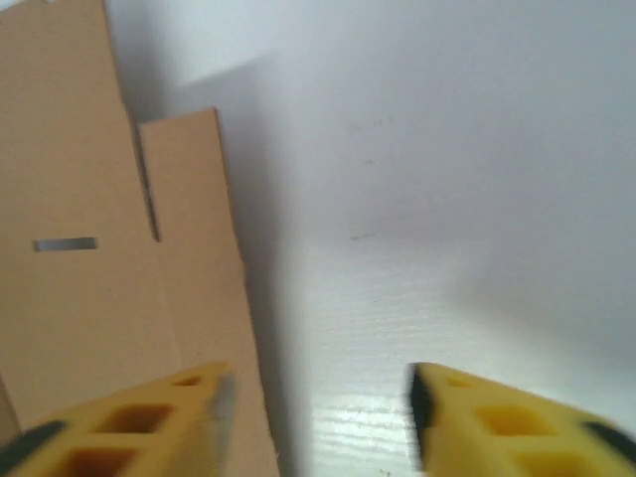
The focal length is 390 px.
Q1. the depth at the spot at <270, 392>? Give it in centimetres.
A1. 15.1 cm or so.

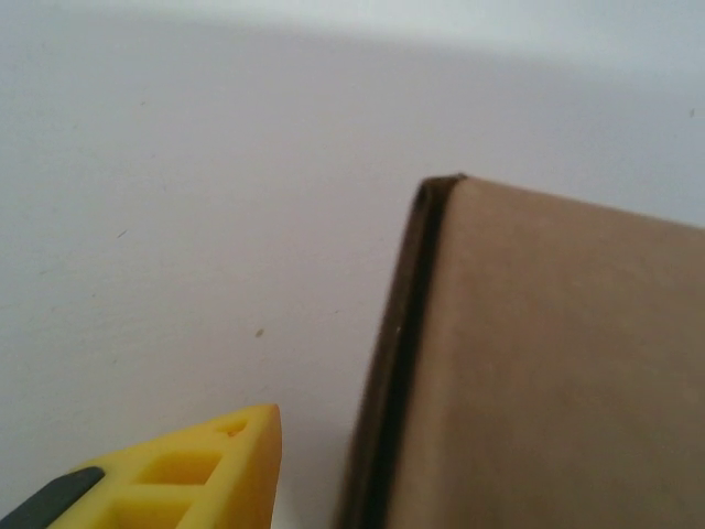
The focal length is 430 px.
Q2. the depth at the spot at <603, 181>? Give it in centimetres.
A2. 19.5 cm or so.

